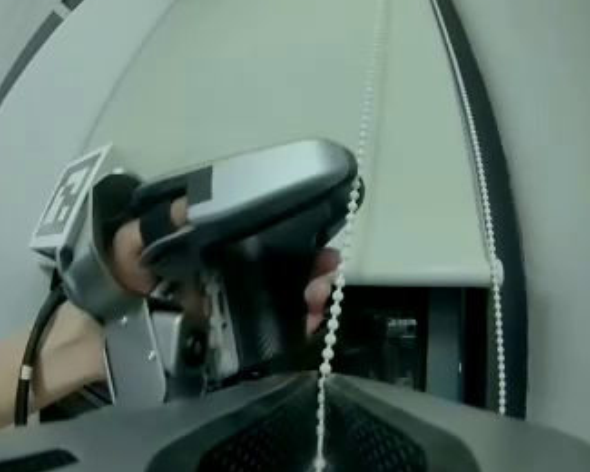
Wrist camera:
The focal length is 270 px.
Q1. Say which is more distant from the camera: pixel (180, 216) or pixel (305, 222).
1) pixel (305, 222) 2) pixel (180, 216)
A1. 1

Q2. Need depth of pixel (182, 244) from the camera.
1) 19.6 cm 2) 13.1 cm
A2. 2

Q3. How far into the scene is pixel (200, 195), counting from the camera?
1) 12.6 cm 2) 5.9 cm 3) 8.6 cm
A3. 1

